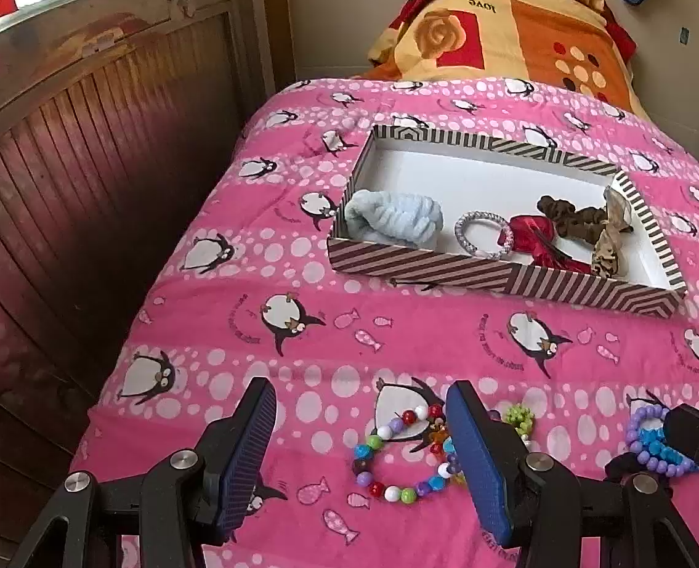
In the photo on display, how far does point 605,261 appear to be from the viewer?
0.943 ft

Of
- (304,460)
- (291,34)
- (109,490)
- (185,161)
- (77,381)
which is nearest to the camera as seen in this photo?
(109,490)

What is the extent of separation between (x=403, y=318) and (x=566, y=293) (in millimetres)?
138

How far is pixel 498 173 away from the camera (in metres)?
0.420

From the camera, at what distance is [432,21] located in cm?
60.4

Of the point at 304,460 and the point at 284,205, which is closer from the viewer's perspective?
the point at 304,460

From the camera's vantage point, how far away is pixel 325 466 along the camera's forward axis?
0.210m

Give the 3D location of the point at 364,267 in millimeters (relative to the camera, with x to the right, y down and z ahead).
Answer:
(12, -13, 307)

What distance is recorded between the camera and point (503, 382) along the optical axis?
23.9cm

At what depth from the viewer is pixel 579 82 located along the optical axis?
553mm

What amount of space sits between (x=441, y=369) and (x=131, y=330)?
0.852 feet

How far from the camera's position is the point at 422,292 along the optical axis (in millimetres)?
300

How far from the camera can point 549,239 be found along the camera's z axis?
32.3cm

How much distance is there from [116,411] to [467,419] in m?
0.252

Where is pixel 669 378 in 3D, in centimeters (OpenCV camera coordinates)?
(26.5, 7.6, 22.5)

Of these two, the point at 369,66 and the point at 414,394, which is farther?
the point at 369,66

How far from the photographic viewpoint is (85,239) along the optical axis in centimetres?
35.4

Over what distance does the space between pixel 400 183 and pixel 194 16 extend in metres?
0.442

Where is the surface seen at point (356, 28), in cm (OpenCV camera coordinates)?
(1.2, -61.0, 75.7)

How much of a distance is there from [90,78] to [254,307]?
0.331 m

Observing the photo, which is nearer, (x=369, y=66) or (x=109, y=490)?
(x=109, y=490)

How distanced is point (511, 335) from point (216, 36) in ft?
2.215

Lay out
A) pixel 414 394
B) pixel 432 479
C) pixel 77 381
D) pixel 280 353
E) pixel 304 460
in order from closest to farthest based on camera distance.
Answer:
pixel 432 479 → pixel 304 460 → pixel 414 394 → pixel 280 353 → pixel 77 381
